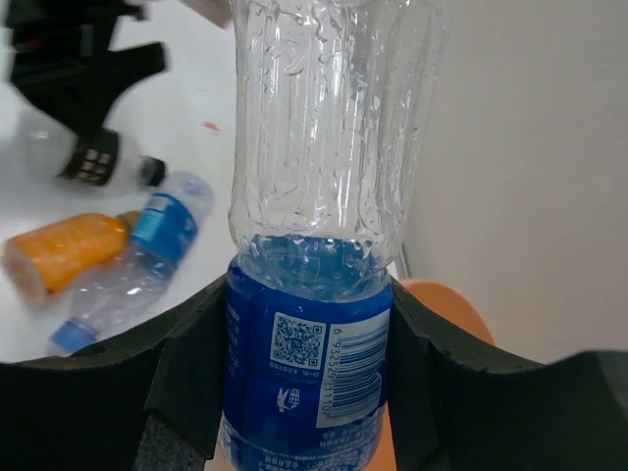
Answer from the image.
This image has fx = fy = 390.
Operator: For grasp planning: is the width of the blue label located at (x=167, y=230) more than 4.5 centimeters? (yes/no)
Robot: Yes.
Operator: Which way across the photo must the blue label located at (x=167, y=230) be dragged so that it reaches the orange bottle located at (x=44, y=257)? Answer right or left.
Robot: left
